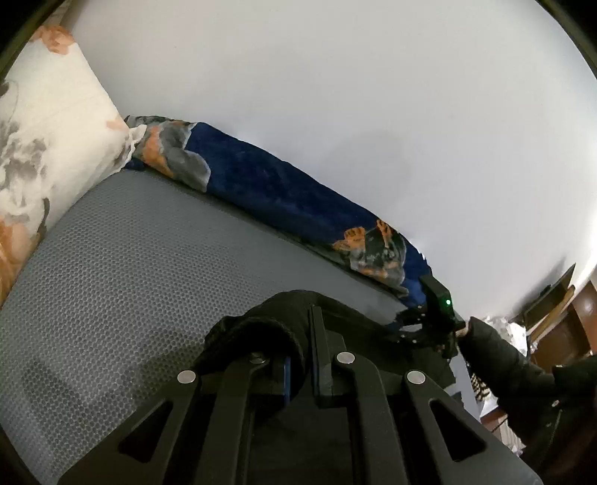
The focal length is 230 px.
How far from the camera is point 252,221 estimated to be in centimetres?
39.4

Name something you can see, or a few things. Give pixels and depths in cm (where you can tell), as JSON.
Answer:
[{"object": "flowered pillow", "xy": [49, 141]}, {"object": "blue blanket", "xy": [283, 186], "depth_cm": 36.1}, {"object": "white wall", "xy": [335, 93], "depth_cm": 33.9}]

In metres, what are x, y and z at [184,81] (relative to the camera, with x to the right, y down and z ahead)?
(-0.205, -0.308, 0.291)

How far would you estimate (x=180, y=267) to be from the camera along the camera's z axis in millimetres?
250

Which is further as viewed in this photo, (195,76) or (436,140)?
(436,140)

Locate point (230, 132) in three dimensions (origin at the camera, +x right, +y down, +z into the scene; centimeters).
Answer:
(-12.6, -22.3, 37.1)

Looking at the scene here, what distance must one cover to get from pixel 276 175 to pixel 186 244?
177 millimetres

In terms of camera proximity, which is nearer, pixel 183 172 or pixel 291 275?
pixel 183 172

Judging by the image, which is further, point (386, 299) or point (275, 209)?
point (386, 299)

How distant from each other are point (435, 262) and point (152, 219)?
0.743 m

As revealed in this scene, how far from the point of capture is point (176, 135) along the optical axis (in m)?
0.292

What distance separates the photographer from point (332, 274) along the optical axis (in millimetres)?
451

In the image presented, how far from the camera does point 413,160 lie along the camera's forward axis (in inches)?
16.87

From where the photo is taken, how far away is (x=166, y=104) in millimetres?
311

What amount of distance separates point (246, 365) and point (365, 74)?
0.459m

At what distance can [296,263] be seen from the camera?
0.402 meters

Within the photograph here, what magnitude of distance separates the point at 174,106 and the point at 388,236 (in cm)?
51.5

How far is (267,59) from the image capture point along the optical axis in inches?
11.39
